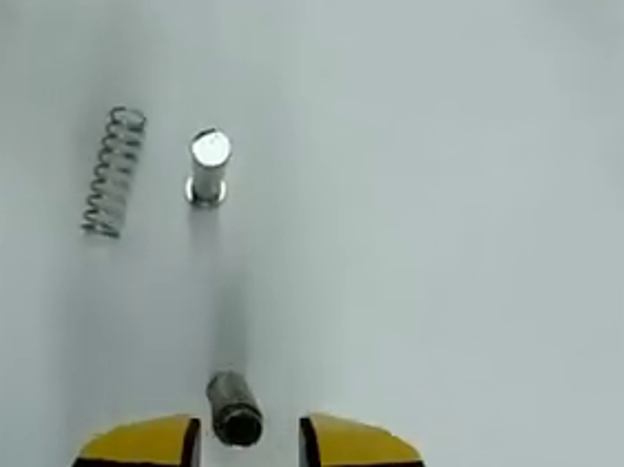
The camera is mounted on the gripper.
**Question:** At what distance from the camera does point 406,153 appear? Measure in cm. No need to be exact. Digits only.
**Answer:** 21

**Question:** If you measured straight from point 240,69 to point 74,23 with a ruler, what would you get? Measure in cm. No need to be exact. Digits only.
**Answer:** 8

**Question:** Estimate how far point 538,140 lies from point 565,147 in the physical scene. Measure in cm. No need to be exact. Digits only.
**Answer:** 2

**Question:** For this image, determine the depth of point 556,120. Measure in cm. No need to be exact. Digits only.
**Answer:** 25

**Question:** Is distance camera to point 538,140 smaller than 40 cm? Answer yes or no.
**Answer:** Yes

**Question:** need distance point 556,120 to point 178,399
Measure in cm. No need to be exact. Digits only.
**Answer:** 25

